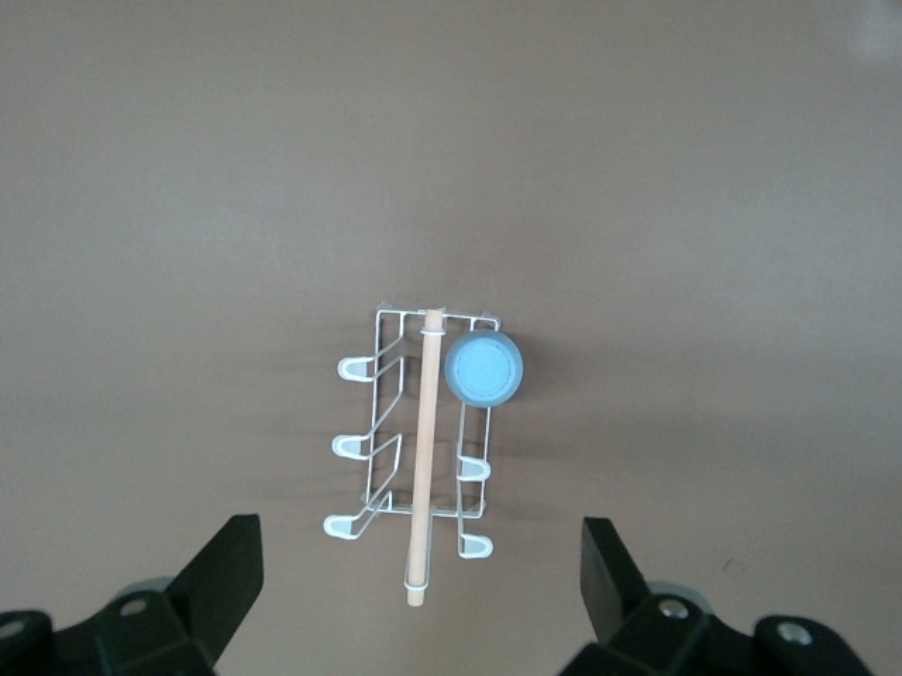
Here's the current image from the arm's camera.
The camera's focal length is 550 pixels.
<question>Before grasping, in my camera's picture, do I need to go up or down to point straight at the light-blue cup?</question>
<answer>up</answer>
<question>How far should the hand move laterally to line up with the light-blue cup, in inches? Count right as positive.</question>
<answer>1.3</answer>
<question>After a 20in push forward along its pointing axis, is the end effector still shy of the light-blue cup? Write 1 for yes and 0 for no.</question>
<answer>0</answer>
